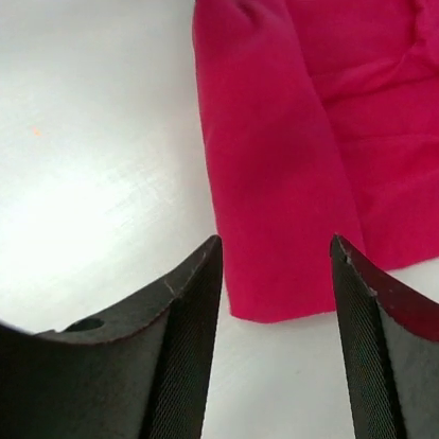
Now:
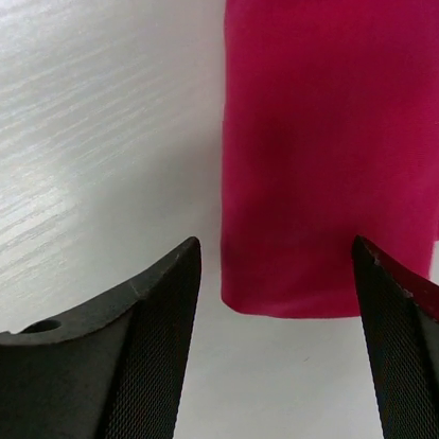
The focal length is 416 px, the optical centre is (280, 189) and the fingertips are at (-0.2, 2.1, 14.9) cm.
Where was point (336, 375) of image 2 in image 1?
[324, 390]
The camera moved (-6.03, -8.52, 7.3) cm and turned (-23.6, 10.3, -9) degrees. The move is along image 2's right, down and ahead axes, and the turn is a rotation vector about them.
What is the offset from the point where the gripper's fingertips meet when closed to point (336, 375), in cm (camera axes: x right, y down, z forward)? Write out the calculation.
Same point in image 1: (324, 390)
Lens distortion: small
Without the rotation = (324, 390) rotated by (23.6, -10.3, 9) degrees = (232, 204)
Parallax in y = 204 − 375 = -171 px
Pixels from centre = 204 − 189 = 15 px
Depth = (focal length × move down − pixels from centre × move ahead) ÷ parallax = (416 × (-8.52) − 15 × 7.3) ÷ (-171) = (-3544.32 − 109.5) ÷ (-171) = -3653.82 ÷ (-171) = 21.4 cm
Right of the camera = (x − centre x) × depth ÷ focal length = (336 − 280) × 21.4 ÷ 416 = 2.9 cm
Down from the camera = (y − centre y) × depth ÷ focal length = (375 − 189) × 21.4 ÷ 416 = 9.6 cm
Offset = (right, down, depth) − fingertips = (2.9, 9.6, 21.4) − (-0.2, 2.1, 14.9) = (3.1, 7.5, 6.5) cm
Would the fingertips close on that exact spot? no
